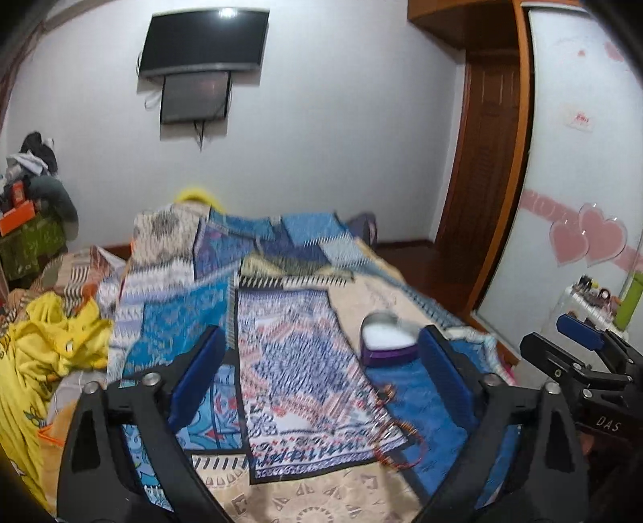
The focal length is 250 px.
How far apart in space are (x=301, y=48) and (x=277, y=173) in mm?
864

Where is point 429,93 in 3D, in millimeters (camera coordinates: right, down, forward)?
(888, -1368, 1560)

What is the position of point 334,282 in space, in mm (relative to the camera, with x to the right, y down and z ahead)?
(24, 45, 496)

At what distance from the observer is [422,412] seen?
0.239 metres

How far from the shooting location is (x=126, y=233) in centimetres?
121.7

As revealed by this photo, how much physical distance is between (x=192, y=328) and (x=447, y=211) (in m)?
2.262

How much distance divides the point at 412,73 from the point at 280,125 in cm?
115.4

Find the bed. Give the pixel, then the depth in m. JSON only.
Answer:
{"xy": [281, 362], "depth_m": 0.307}

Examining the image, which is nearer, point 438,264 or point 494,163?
point 494,163

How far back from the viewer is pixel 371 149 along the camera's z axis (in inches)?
64.47

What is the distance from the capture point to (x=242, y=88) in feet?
3.725

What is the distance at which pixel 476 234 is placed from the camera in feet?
5.780

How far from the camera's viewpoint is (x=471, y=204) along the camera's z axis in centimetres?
178.2

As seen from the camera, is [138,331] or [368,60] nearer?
[138,331]

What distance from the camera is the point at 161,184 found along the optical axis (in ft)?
3.957

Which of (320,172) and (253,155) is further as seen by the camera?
(320,172)

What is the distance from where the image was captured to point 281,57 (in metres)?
1.112

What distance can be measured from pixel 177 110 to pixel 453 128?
2168mm
